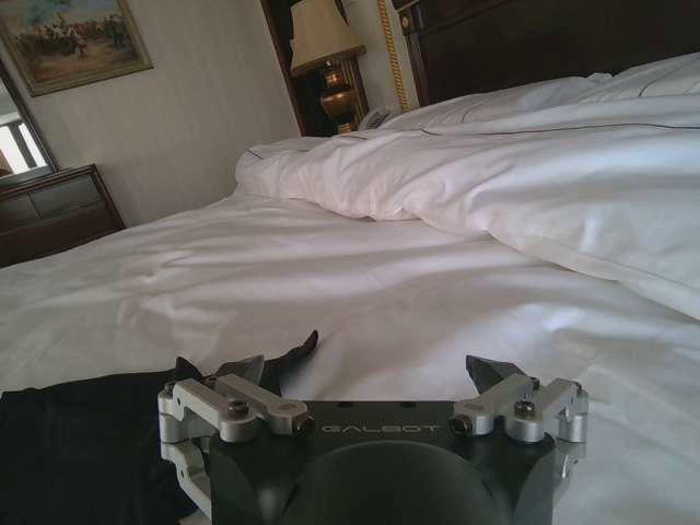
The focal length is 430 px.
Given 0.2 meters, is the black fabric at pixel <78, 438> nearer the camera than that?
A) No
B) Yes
A
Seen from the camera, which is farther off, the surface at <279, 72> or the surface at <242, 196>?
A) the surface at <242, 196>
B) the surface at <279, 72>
B
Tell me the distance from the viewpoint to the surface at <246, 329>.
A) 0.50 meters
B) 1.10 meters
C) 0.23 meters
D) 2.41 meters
A
